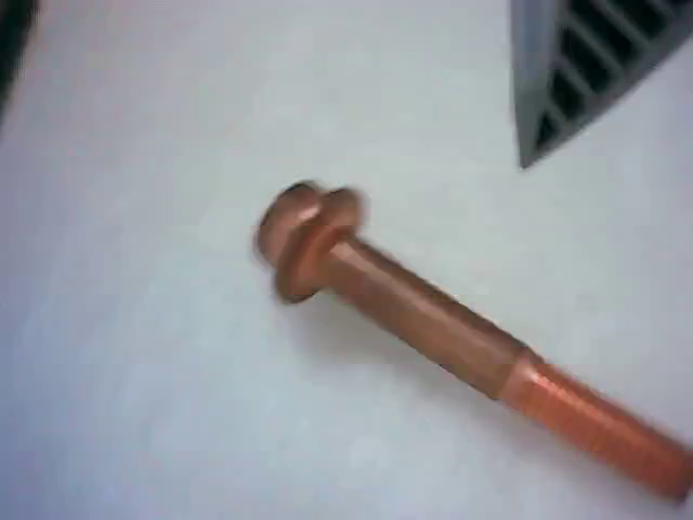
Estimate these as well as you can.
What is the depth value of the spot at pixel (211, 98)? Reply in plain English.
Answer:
The distance between the lens and the spot at pixel (211, 98) is 5.9 inches.
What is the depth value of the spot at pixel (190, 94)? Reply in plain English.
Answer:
In camera coordinates, the spot at pixel (190, 94) has a depth of 5.9 inches.
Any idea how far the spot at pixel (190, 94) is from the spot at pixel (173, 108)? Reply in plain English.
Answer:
Taking depth into account, the spot at pixel (190, 94) and the spot at pixel (173, 108) are 0.3 inches apart.
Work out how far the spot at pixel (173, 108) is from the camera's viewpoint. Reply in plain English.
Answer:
The spot at pixel (173, 108) appears at a camera distance of 6.0 inches.
